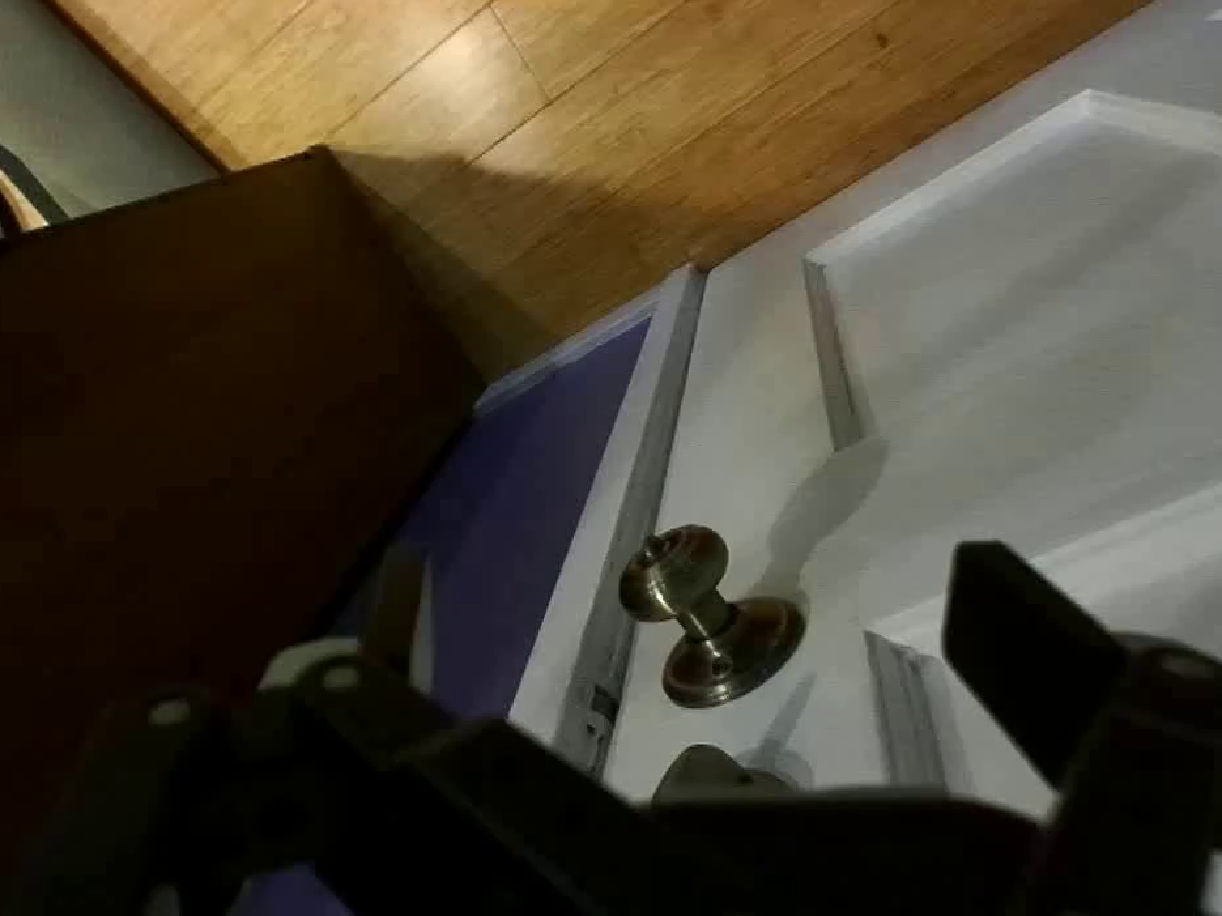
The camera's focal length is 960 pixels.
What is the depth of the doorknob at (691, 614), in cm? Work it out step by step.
Physical size ≈ 7.2 cm
Opposite edges: (632, 559), (763, 680)
Size in pixels = √((763 − 632)² + (680 − 559)²) = 178 px
Depth = focal length × physical size ÷ size in pixels = 960 × 7.2 ÷ 178 = 38.8 cm
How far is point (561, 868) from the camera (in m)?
0.08
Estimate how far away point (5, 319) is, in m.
0.71
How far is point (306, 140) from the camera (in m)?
1.24
